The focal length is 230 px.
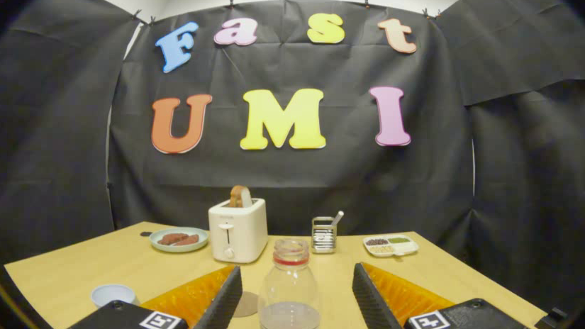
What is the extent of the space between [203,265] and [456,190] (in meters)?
1.040

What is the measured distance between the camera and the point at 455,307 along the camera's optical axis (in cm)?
6.1

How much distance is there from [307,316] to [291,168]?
74.4 centimetres

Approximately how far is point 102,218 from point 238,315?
3.596 ft

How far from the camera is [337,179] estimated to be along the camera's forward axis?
2.895 feet

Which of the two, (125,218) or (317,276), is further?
(125,218)

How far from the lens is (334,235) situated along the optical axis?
0.594m

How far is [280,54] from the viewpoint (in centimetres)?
97.6

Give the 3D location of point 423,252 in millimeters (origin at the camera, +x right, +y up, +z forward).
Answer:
(334, -253, 482)

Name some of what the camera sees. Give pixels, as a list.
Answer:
- counter (71,267)

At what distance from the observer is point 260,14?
101.4 cm

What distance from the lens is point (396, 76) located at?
0.922 metres

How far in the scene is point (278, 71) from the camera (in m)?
0.968

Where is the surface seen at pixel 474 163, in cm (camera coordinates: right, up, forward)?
(86.9, 2.0, 86.2)

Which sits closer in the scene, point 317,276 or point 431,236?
point 317,276

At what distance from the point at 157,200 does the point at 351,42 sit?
126.1 centimetres

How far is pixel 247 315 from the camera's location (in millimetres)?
304

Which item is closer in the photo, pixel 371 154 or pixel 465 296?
pixel 465 296
